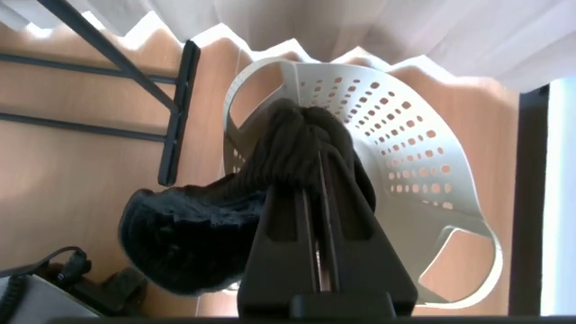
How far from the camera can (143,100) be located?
0.795 metres

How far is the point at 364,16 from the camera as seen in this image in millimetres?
619

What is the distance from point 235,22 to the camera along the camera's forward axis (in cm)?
74.6

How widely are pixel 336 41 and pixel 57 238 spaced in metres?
0.859

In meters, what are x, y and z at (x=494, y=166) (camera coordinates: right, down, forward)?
(0.585, 0.013, 0.826)

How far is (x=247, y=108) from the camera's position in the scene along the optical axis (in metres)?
0.812

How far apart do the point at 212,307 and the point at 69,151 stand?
1.822ft

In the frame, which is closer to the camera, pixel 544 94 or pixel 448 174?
pixel 448 174

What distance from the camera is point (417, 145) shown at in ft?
1.928

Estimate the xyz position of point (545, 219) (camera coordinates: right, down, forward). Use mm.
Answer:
(641, 141, 723)

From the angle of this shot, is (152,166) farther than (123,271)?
Yes

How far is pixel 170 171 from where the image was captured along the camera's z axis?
751 millimetres

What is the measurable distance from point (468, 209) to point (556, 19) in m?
0.417

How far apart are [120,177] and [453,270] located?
916 mm

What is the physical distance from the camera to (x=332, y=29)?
0.663m

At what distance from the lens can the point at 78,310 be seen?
0.494 m

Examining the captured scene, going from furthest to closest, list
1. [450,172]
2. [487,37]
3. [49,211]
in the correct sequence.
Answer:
[49,211]
[487,37]
[450,172]

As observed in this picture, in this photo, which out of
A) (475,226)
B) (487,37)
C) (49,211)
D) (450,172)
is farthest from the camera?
(49,211)

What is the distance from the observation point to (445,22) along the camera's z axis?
2.073 feet

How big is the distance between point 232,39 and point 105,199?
551mm

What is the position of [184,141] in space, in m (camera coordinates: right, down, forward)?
(-0.275, -0.055, 0.785)

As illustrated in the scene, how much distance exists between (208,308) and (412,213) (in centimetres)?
54.1

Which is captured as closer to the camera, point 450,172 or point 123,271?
point 450,172
